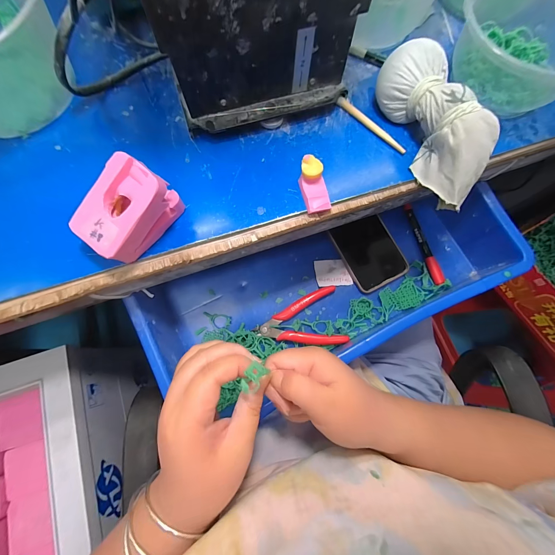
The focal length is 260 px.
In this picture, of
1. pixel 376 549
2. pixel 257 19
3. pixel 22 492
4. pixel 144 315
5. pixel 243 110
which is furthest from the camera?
pixel 22 492

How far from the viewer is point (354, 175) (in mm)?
241

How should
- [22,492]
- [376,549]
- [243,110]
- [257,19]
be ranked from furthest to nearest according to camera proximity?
[22,492] → [243,110] → [257,19] → [376,549]

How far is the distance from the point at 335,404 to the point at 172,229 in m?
0.191

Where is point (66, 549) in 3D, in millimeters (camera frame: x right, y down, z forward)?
(-232, 298, 283)

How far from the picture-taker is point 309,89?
0.808 feet

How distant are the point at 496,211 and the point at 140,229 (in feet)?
1.234

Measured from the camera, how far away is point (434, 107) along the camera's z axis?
0.707 ft

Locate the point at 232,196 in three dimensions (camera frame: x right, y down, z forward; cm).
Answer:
(-4.1, -7.4, 23.6)

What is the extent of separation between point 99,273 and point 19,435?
31.4 cm

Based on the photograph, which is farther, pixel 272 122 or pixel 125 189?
pixel 272 122

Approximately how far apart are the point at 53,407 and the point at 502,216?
59.5 centimetres

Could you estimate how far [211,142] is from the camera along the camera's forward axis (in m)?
0.252

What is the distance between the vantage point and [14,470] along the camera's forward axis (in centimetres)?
32.9

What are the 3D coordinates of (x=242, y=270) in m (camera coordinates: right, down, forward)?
(-0.048, -0.010, 0.357)

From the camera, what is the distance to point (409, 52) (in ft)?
0.726

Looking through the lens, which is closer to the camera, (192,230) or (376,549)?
(376,549)

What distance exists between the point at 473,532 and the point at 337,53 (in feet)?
1.141

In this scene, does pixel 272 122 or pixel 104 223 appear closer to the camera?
pixel 104 223

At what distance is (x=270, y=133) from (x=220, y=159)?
5.6 centimetres

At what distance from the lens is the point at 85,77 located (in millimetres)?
271

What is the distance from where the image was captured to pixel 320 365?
193 mm

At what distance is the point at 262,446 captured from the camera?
247 mm
